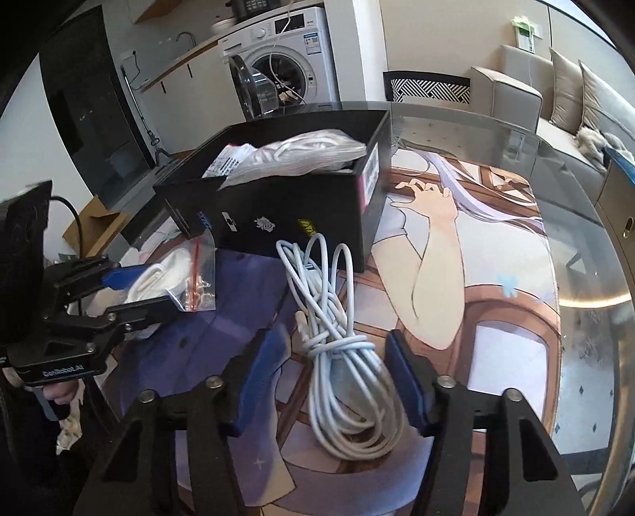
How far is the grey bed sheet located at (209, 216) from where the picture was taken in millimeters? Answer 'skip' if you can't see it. skip
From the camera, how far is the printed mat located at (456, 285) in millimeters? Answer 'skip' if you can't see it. 143mm
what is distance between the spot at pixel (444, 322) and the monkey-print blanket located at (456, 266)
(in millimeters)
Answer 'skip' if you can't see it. skip
